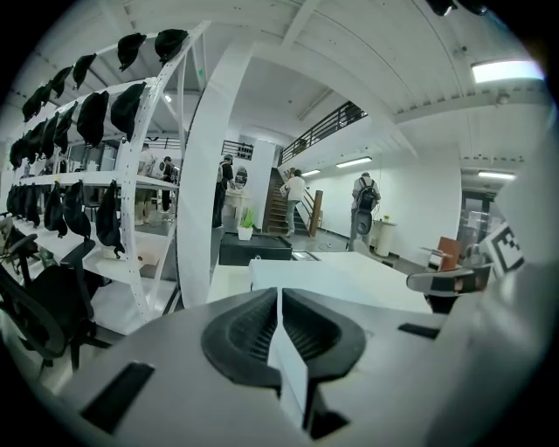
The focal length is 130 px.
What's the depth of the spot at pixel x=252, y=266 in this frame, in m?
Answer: 0.3
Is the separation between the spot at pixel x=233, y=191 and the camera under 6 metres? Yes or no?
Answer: Yes.
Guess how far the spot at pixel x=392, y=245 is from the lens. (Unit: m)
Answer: 2.5
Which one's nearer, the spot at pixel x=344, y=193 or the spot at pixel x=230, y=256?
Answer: spot at pixel x=230, y=256
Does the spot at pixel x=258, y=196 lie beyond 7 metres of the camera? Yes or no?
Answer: No.
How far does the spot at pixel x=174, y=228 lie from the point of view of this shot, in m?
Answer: 0.8
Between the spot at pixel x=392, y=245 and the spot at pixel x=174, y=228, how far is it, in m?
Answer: 3.8
